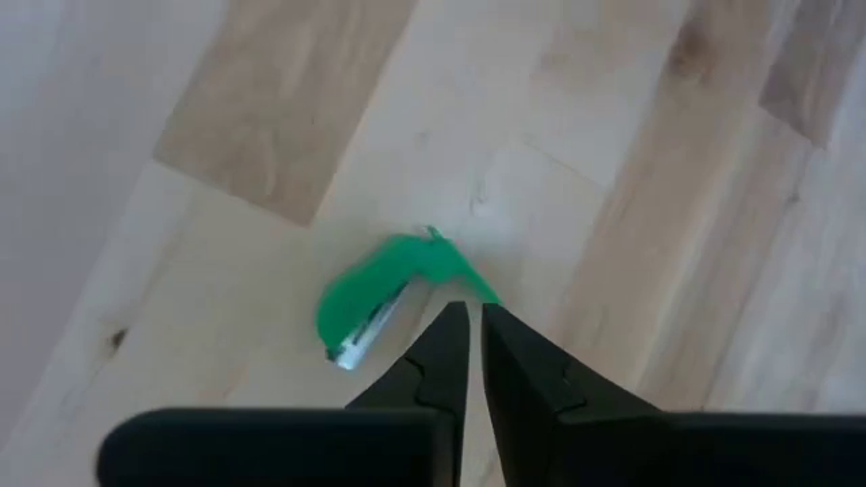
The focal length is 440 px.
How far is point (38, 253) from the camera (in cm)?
11.5
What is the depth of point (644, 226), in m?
0.16
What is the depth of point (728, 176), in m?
0.17
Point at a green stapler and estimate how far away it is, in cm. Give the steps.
Pixel: (383, 294)
Endpoints: (317, 327), (466, 259)
Size in pixels = √((466 − 317)² + (327 − 259)²) = 164 px
Real size ≈ 4.9 cm
Distance from the camera = focal length × real size ÷ size in pixels = 440 × 4.9 ÷ 164 = 13.1 cm
